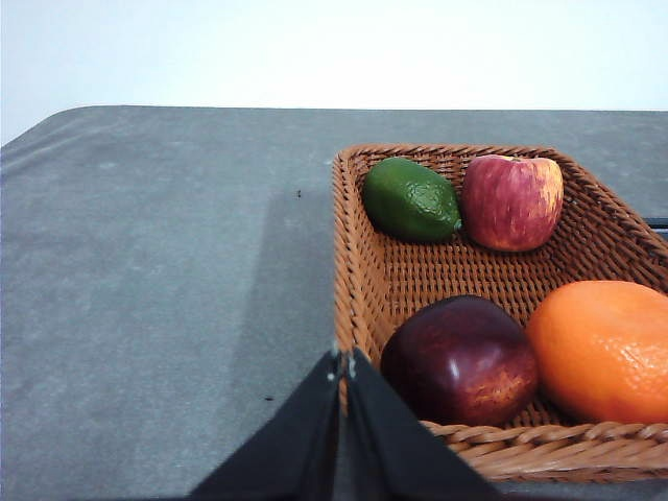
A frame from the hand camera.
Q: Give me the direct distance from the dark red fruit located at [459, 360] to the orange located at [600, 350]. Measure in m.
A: 0.062
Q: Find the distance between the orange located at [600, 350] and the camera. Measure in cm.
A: 20.3
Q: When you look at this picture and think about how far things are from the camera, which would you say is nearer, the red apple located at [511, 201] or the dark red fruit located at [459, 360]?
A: dark red fruit
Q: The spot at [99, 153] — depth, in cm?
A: 54.1
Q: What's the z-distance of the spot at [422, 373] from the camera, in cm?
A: 19.8
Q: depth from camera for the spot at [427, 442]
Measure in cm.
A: 8.2
